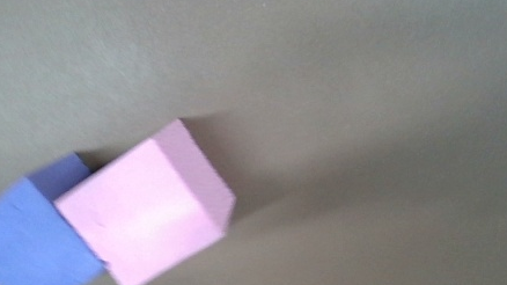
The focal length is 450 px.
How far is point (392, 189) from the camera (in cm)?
27.1
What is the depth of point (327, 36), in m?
0.247
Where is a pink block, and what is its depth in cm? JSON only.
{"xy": [153, 207], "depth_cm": 22.1}
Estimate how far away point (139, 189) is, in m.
0.218
